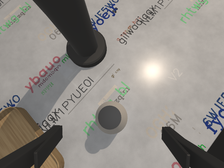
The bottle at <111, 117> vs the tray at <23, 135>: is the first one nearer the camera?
yes
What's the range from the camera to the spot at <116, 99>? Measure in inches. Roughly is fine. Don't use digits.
twelve inches
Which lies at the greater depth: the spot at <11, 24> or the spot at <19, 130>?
the spot at <11, 24>
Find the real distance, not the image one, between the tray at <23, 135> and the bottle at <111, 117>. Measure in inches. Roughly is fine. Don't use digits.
nine inches
